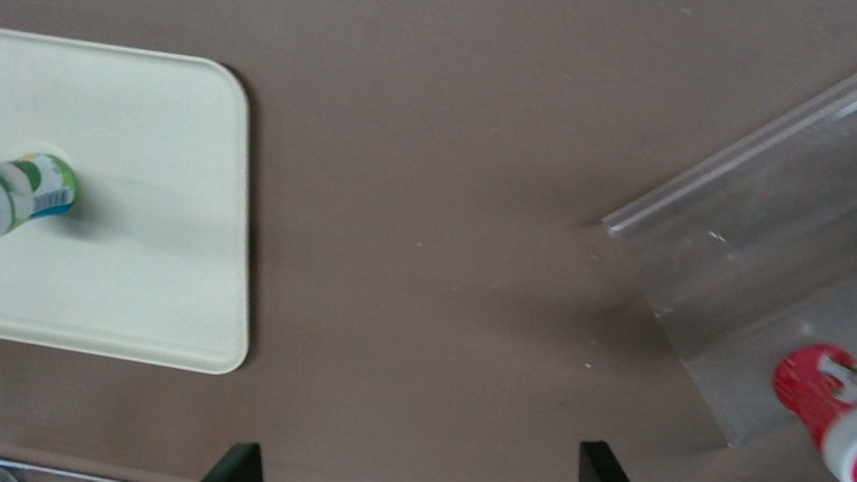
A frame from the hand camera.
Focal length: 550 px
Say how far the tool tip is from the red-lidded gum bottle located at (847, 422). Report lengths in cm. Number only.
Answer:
24.3
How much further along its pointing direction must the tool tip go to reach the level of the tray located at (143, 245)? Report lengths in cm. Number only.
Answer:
30.5
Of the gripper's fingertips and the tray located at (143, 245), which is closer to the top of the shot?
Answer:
the tray located at (143, 245)
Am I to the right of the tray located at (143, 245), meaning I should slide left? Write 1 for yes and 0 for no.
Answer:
1
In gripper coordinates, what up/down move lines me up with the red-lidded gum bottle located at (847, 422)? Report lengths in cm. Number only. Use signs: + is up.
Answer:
-4.5
